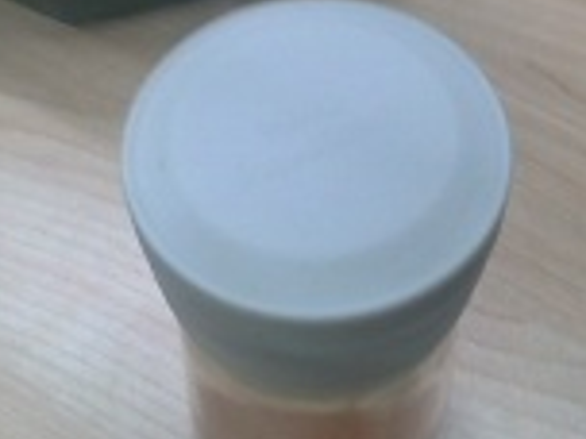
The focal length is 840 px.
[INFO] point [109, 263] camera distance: 25.9 cm
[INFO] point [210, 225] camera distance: 11.1 cm
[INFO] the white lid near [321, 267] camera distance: 10.8 cm
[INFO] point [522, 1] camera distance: 30.8 cm
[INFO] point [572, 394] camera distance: 23.5 cm
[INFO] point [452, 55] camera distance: 12.5 cm
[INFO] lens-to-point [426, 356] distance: 13.4 cm
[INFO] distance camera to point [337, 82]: 12.3 cm
